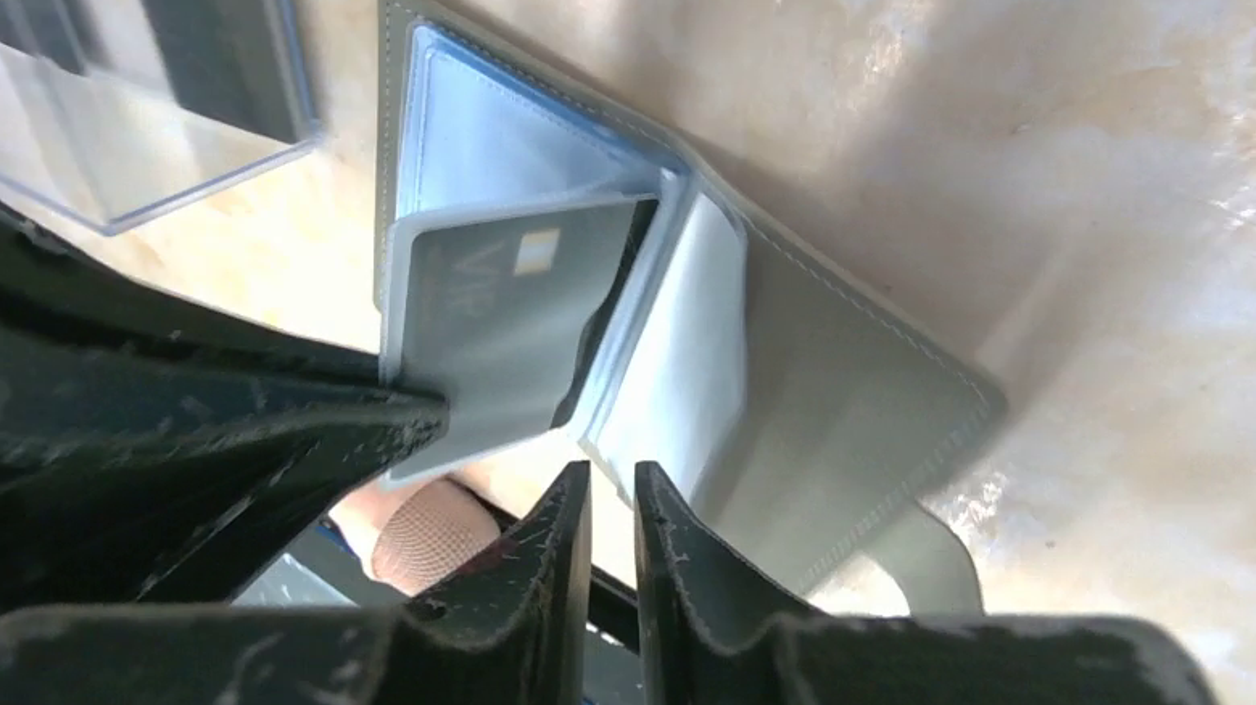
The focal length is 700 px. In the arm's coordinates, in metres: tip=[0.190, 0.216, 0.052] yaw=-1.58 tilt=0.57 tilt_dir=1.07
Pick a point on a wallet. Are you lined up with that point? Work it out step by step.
Wallet: pixel (609, 308)
Spot straight below the gripper: (695, 376)
Offset right in the picture ~ -0.022 m
Offset up in the picture ~ 0.017 m
Picture right, in the arm's axes = (cos(yaw), sin(yaw)) = (cos(-1.58), sin(-1.58)) = (-0.009, -1.000)
Picture up, in the arm's axes = (-sin(yaw), cos(yaw)) = (1.000, -0.009)
Move = offset right * picture right + offset up * picture up = -0.022 * (-0.009, -1.000) + 0.017 * (1.000, -0.009) = (0.017, 0.022) m
Target = tip + move = (0.190, 0.216) + (0.017, 0.022) = (0.207, 0.238) m
Length of the move = sqrt(0.017**2 + 0.022**2) = 0.028 m
Lined up (within 0.02 m)? 0.028 >= 0.02, so no
